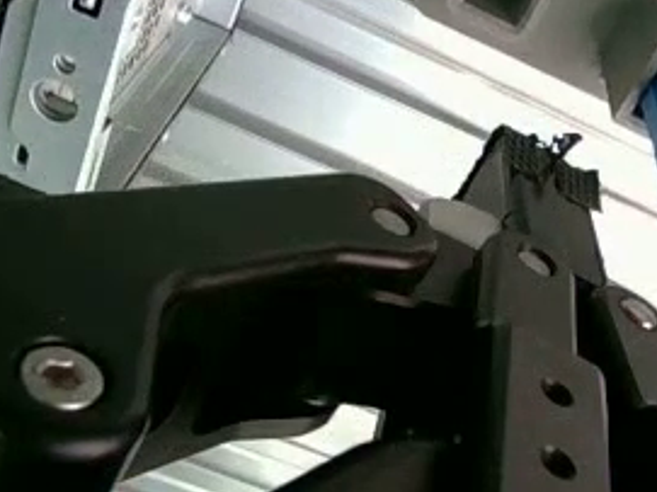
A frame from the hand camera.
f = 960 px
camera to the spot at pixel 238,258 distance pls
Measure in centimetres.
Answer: 9.6
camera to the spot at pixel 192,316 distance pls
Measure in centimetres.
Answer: 9.3
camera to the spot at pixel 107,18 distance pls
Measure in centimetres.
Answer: 19.2
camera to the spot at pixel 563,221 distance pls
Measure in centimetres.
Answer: 14.3
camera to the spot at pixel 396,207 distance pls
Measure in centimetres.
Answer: 11.7
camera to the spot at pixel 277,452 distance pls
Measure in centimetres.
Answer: 49.7
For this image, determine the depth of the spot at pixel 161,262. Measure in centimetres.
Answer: 9.1
